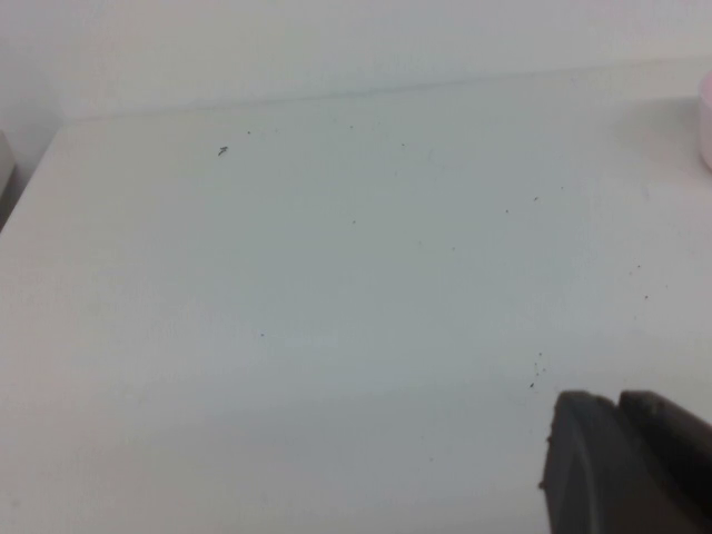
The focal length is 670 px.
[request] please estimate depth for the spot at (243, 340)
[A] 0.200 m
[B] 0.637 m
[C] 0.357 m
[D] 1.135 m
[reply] C
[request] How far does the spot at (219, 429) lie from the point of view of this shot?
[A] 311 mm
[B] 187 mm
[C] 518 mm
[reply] A
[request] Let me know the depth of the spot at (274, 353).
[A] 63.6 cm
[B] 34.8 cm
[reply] B
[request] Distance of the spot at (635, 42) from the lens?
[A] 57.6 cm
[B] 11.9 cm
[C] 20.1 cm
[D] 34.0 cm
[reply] A
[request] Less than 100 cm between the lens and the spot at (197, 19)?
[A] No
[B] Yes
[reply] B
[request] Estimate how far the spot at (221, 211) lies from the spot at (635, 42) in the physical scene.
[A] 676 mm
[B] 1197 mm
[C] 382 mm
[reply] C
